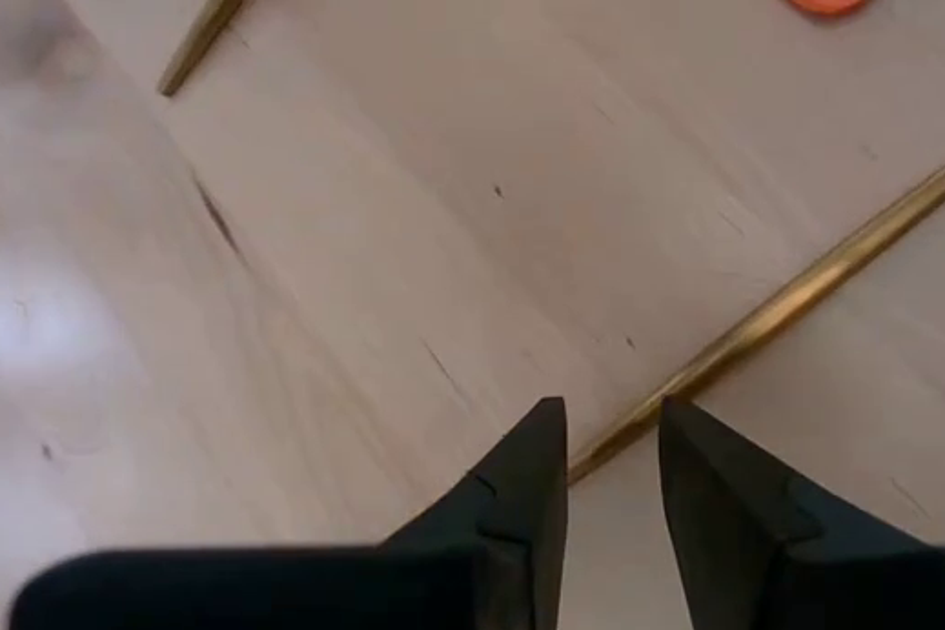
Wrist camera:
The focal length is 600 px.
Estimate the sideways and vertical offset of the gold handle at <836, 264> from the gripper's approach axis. 0.045 m to the right / 0.026 m up.
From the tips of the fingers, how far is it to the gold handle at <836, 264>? 0.056 m.
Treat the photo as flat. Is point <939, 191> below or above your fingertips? Above.
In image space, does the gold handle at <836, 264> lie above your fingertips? Yes.
